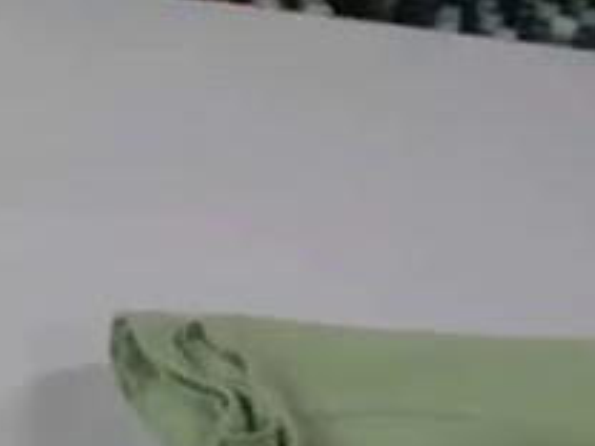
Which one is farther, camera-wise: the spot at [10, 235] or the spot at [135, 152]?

spot at [135, 152]

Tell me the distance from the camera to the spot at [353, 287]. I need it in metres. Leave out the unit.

0.340

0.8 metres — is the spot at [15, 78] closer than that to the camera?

yes

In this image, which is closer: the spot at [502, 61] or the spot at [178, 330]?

spot at [178, 330]

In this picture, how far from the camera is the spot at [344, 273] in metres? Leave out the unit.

0.347

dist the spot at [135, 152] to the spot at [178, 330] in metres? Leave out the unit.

0.128

